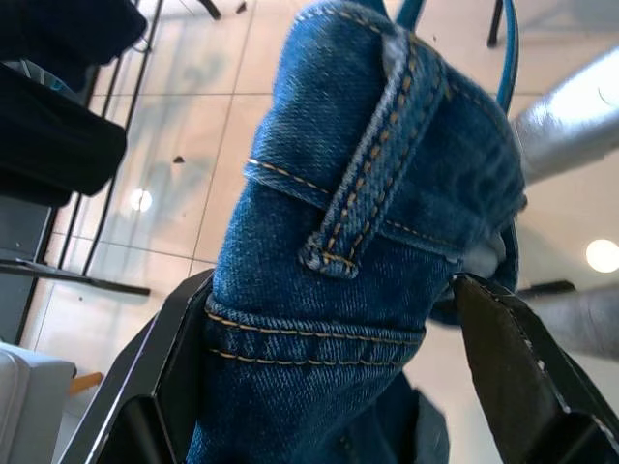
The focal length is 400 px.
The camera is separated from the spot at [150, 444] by 0.069 metres.
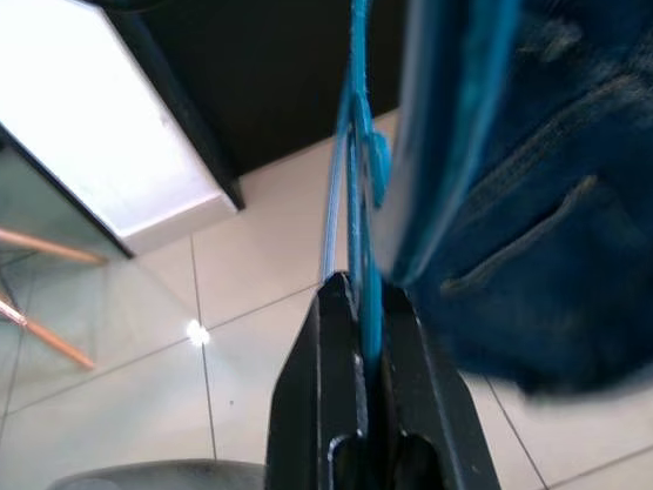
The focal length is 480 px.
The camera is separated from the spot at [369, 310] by 0.078 metres.
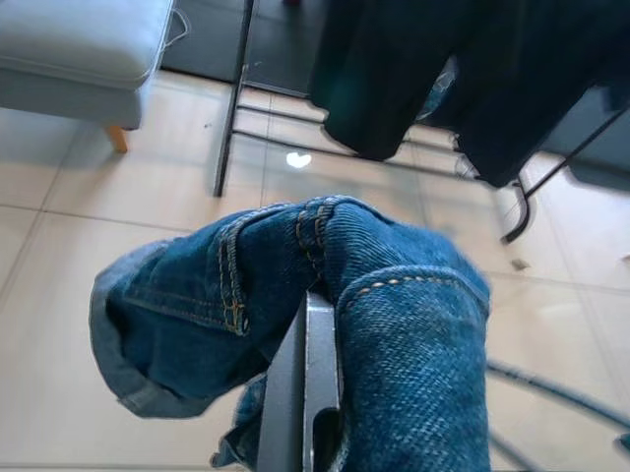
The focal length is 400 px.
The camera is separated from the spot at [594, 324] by 1.273 metres.
